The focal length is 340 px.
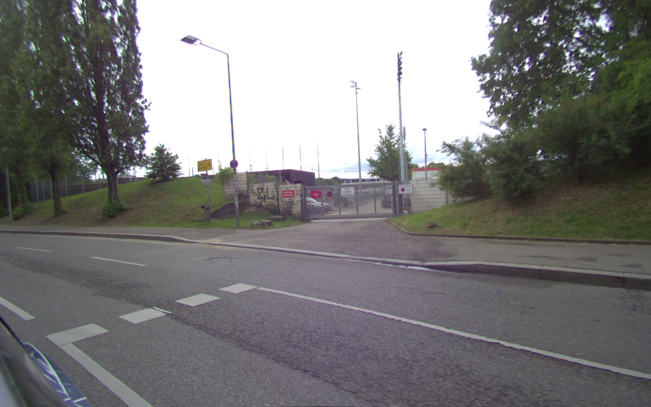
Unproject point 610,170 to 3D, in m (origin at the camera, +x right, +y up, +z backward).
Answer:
(8.77, 0.93, -10.24)

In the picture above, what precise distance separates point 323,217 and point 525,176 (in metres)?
11.0

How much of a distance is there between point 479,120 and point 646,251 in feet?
19.5

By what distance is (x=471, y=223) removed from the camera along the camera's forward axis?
10.6m

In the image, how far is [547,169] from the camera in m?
12.2

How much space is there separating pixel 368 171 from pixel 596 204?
63314 mm

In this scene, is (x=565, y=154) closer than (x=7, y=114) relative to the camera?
Yes

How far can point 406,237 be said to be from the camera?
33.7 feet

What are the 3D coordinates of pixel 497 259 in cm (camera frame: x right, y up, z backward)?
(342, -107, -653)

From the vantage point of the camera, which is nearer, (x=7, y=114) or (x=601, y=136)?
(x=601, y=136)

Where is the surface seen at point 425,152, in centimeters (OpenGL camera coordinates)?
(745, 347, -2395)

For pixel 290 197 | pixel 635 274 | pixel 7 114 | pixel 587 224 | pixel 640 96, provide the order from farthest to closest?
pixel 7 114 > pixel 290 197 > pixel 640 96 > pixel 587 224 > pixel 635 274

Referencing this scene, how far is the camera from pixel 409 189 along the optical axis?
59.7 ft

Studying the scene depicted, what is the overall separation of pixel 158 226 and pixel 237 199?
532cm

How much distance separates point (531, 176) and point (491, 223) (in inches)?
70.6

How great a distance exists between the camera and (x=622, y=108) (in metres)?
10.2

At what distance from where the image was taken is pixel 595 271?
18.0ft

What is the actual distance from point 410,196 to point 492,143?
25.3 ft

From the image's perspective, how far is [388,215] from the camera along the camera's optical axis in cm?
1863

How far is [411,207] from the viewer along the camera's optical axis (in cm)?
2167

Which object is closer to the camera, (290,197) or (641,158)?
(641,158)

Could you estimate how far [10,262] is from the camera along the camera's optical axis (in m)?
8.94

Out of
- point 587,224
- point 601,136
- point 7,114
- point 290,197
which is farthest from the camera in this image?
point 7,114
